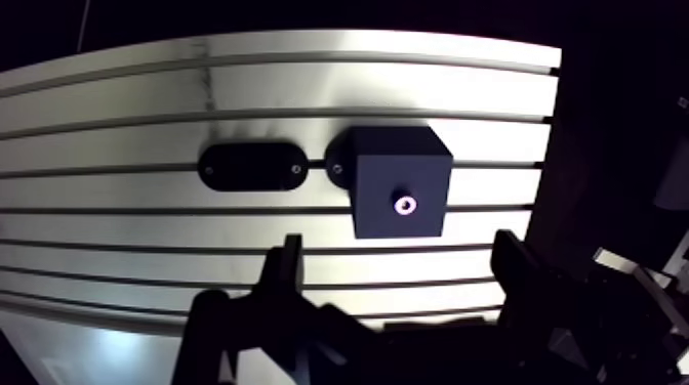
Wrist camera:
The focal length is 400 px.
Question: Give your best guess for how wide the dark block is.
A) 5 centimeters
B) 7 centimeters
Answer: B

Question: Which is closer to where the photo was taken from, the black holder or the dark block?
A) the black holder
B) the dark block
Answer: B

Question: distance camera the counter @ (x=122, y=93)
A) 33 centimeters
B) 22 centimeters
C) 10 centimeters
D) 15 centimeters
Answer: A

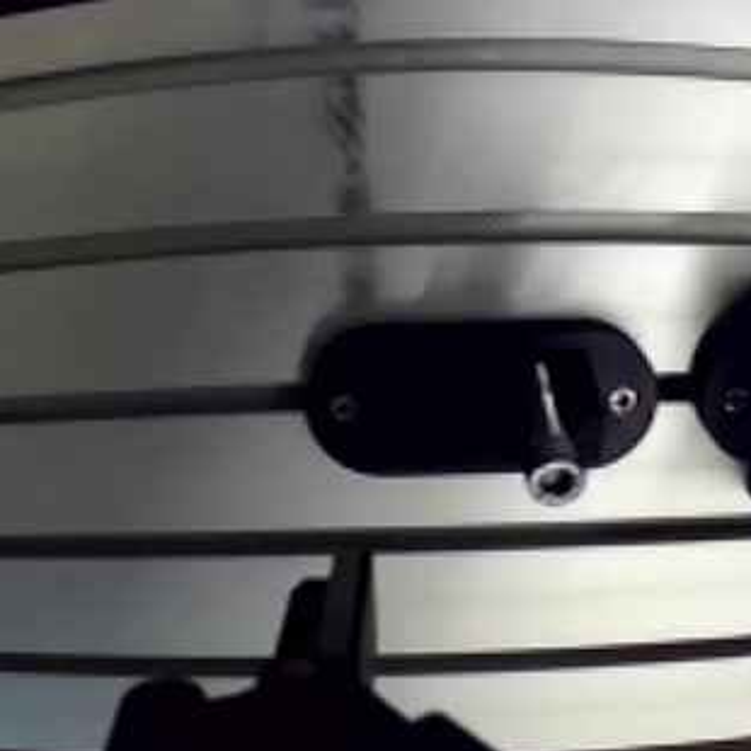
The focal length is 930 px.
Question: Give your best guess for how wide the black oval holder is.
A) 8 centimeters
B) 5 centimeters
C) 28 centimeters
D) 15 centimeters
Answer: B

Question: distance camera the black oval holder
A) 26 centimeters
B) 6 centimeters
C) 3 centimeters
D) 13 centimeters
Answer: A

